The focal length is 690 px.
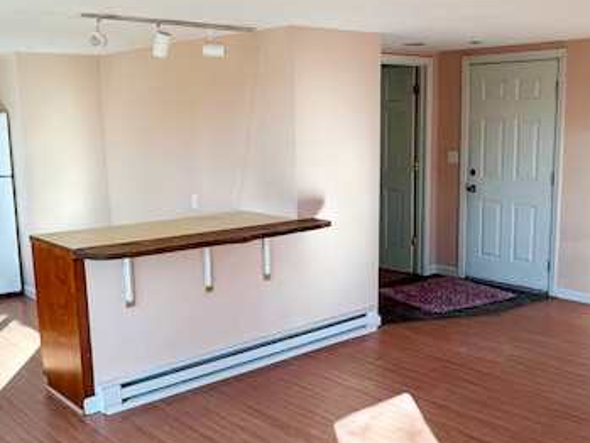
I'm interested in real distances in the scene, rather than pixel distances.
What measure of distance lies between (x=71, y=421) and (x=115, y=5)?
220 centimetres

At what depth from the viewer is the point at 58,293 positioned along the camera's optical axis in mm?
3925

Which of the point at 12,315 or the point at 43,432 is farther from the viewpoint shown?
the point at 12,315

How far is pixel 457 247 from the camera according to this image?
6556 millimetres

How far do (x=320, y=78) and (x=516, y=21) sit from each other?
1296 mm

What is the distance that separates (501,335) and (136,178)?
332cm

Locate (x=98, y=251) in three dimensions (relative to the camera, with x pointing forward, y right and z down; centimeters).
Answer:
(361, -101, 16)

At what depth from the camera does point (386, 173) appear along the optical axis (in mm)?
6886

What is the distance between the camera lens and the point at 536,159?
584cm

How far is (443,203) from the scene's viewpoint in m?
6.64

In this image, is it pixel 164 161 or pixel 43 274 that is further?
pixel 164 161

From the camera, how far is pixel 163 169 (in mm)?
5674

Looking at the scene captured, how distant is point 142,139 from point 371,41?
2180 millimetres

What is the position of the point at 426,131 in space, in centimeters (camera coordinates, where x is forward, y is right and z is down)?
(648, 126, -86)

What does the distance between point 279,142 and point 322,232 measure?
0.68 meters

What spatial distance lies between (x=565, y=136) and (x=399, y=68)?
5.87ft

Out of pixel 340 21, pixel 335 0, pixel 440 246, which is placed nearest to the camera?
pixel 335 0

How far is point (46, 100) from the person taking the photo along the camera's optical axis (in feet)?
20.1

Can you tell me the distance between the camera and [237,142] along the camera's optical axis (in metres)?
4.88

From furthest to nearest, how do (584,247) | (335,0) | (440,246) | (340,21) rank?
(440,246) > (584,247) > (340,21) > (335,0)

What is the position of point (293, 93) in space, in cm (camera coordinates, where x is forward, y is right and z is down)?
(443, -1, -81)

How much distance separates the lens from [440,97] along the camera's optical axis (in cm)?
652

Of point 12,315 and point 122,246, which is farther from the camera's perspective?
point 12,315
